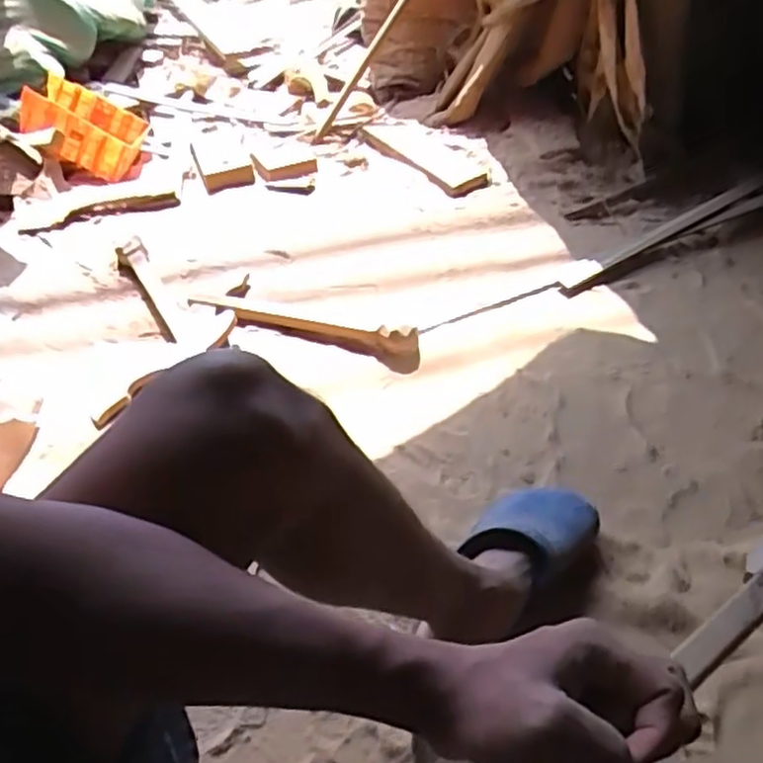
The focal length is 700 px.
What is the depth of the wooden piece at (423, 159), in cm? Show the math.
Opposite edges: (362, 128), (481, 188)
Physical size: about 28.0 cm
Size in pixels = sqrt((481 - 362)^2 + (188 - 128)^2) = 133 px
Distance = focal length * physical size / size in pixels = 700 * 28.0 / 133 = 147.4 cm
